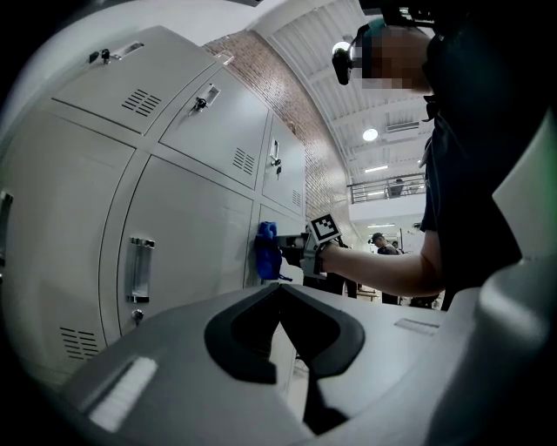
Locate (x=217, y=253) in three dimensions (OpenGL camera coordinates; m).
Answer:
(-0.132, -0.066, -0.259)

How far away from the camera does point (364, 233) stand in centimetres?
521.5

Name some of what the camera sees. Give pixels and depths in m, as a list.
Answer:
- blue cloth (266,253): 0.341 m

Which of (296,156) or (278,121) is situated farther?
(296,156)

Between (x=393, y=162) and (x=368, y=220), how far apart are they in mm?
2849

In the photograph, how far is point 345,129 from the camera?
382.0 centimetres

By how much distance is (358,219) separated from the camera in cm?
492.0

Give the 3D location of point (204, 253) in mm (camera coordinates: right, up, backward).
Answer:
(-148, -64, -237)

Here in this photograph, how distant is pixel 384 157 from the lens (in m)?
4.258

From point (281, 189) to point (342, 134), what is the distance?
521.0cm

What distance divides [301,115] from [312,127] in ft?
1.612

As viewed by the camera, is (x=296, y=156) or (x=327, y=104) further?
(x=327, y=104)

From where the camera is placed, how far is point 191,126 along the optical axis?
0.734 feet

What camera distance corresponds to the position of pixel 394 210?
414.4 cm

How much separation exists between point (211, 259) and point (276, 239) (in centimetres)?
16.8

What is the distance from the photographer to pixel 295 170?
0.608 metres

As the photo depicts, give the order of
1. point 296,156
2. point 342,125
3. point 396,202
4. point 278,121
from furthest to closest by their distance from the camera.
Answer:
1. point 396,202
2. point 342,125
3. point 296,156
4. point 278,121

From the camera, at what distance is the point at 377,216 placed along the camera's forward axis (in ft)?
14.833
